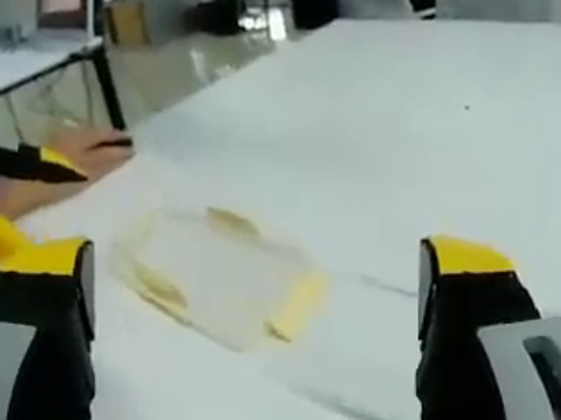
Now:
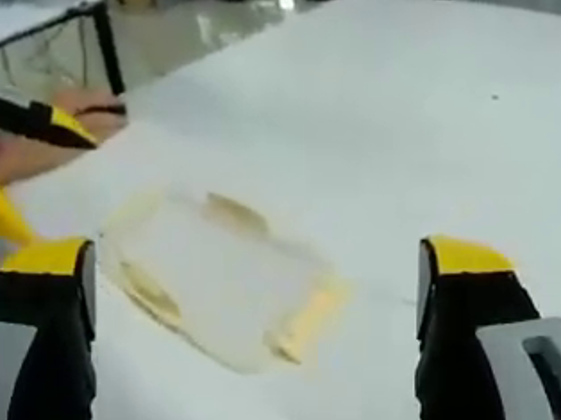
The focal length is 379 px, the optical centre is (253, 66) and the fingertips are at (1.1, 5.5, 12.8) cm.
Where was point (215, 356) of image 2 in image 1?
[216, 338]
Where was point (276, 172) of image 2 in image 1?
[266, 187]
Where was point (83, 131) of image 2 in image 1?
[74, 166]
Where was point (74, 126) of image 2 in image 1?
[66, 162]
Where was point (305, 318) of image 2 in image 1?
[295, 305]
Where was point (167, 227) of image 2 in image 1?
[170, 238]
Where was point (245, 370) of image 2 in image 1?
[242, 349]
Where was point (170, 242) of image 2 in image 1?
[175, 249]
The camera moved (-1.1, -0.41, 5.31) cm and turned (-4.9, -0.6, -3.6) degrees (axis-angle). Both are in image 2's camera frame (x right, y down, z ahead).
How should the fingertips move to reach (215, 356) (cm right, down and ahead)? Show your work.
Match in image 1: (216, 338)
Lens distortion: too large to triangulate
Estimated depth ~ 18.3 cm
Right of the camera ~ -2.3 cm
Down from the camera ~ 18.0 cm
Offset = (right, down, depth) - fingertips = (-2.3, 18.0, 18.3) - (1.1, 5.5, 12.8) = (-3.4, 12.5, 5.5) cm
Between the fingers? no
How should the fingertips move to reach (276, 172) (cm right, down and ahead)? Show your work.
Match in image 1: (266, 187)
Lens distortion: too large to triangulate
Estimated depth ~ 36.6 cm
Right of the camera ~ 2.3 cm
Down from the camera ~ 10.6 cm
Offset = (right, down, depth) - fingertips = (2.3, 10.6, 36.6) - (1.1, 5.5, 12.8) = (1.2, 5.1, 23.8) cm
Between the fingers? no
